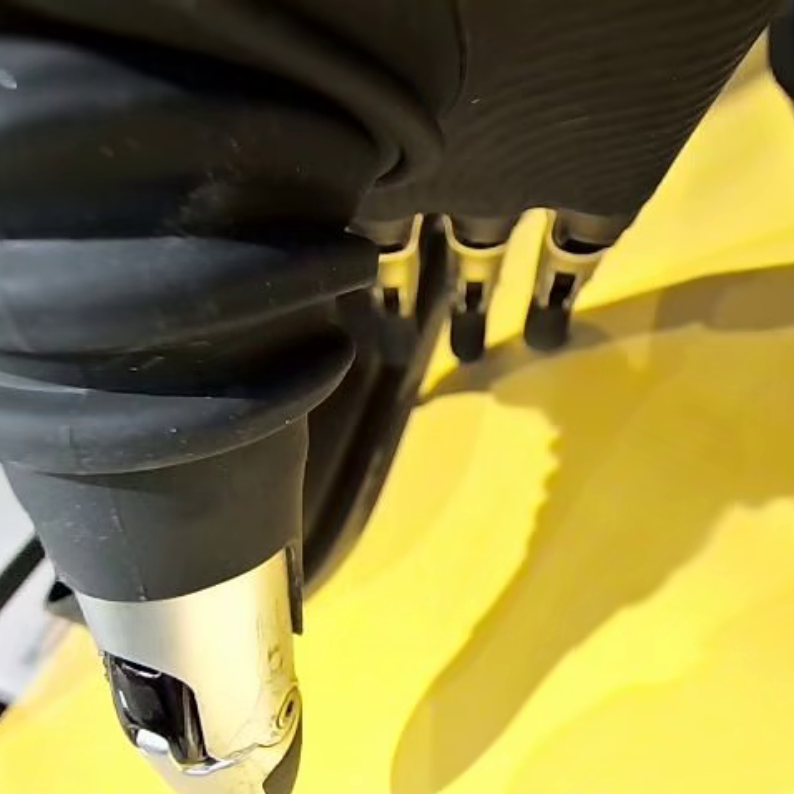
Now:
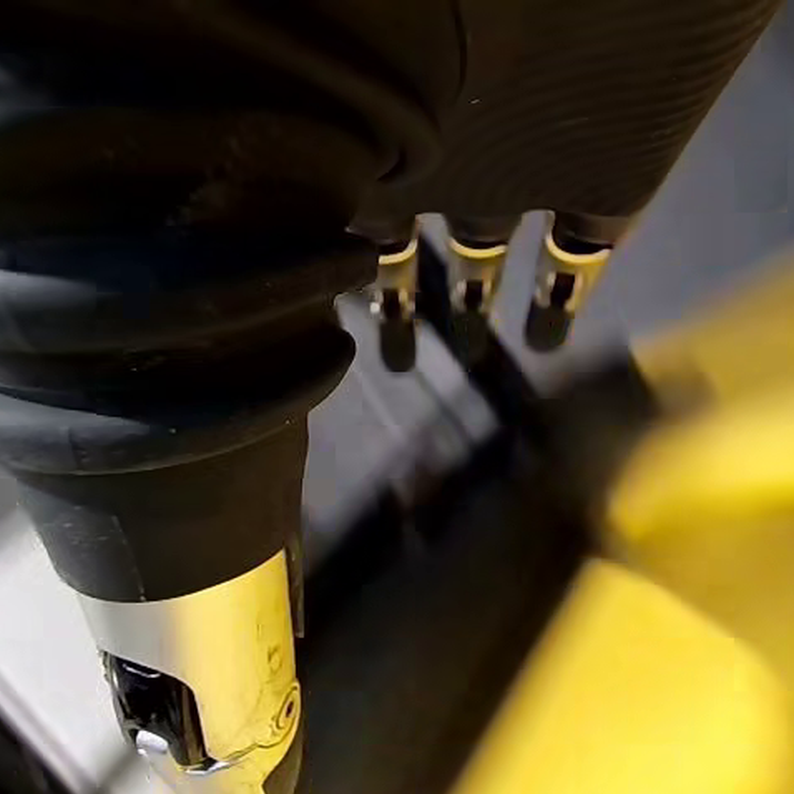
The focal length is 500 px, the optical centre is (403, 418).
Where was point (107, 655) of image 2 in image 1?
on the gripper
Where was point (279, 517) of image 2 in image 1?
on the gripper
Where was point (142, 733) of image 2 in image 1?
on the gripper
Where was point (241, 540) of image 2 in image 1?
on the gripper
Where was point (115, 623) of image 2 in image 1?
on the gripper
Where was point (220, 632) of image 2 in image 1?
on the gripper
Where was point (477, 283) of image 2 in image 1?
on the gripper
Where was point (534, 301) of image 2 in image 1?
on the gripper
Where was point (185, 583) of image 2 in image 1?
on the gripper
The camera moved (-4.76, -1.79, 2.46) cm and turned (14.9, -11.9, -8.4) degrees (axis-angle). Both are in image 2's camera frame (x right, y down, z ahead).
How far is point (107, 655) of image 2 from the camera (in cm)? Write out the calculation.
In image 1: it moves with the camera, so can't triangulate
Estimated depth: about 7.0 cm
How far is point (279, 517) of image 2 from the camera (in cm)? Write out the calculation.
In image 1: it moves with the camera, so can't triangulate
Estimated depth: about 6.6 cm
